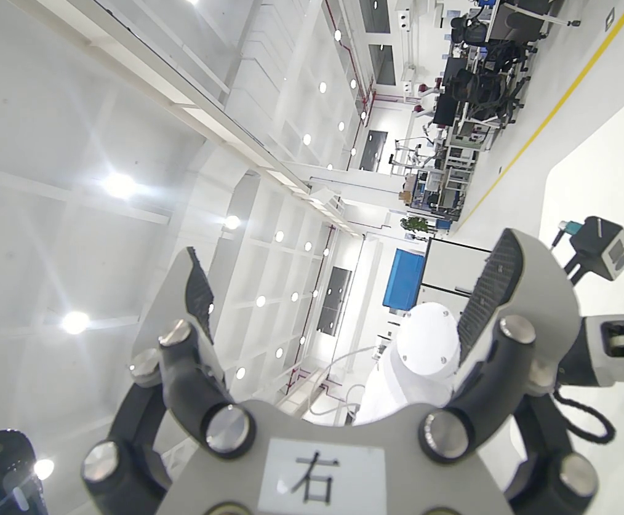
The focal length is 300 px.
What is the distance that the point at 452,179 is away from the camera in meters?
5.792

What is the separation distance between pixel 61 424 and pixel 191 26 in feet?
18.362

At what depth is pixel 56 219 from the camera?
3.213 meters

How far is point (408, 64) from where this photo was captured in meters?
6.672

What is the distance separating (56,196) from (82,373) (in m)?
2.303

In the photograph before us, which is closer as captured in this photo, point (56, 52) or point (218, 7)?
point (56, 52)

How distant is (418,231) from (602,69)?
4.760 m

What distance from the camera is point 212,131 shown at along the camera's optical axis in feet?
13.321

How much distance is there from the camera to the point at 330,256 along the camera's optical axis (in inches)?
294.30

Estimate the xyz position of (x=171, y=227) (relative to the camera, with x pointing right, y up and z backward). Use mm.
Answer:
(-1985, 442, -4311)

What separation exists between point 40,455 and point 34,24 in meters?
4.871

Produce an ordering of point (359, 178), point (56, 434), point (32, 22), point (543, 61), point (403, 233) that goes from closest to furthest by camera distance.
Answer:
point (32, 22) → point (543, 61) → point (56, 434) → point (359, 178) → point (403, 233)

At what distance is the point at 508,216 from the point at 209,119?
3959 mm

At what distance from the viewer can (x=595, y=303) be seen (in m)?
0.386

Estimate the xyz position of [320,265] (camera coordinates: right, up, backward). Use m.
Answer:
(0.337, -0.176, -7.527)

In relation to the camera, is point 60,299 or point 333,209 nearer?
point 60,299

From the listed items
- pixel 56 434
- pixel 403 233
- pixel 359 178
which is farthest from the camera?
pixel 403 233

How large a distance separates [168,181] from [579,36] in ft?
15.832

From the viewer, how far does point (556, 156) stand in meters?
2.287

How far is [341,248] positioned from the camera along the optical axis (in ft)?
24.119

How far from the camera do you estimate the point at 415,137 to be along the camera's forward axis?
6.360 m

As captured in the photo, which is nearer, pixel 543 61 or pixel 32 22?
pixel 32 22

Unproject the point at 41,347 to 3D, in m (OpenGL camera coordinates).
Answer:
(-3.123, -1.059, -3.456)
